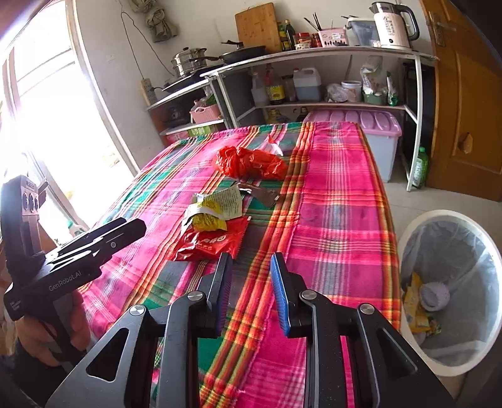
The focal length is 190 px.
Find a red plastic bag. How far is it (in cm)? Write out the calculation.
Pixel: (239, 163)
Edges: (249, 177), (253, 150)
Size in the image = √((253 - 249)² + (177 - 150)²) = 27 px
Actual size ≈ 4.2 cm
Distance from the camera = focal length × actual size / size in the image = 190 × 4.2 / 27 = 29.6 cm
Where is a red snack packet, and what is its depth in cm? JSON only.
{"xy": [194, 245], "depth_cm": 20.8}
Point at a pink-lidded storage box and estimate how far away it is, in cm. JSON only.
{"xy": [380, 128], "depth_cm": 71.9}
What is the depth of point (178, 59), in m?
0.942
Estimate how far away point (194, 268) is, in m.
0.207
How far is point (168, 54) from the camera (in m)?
1.159
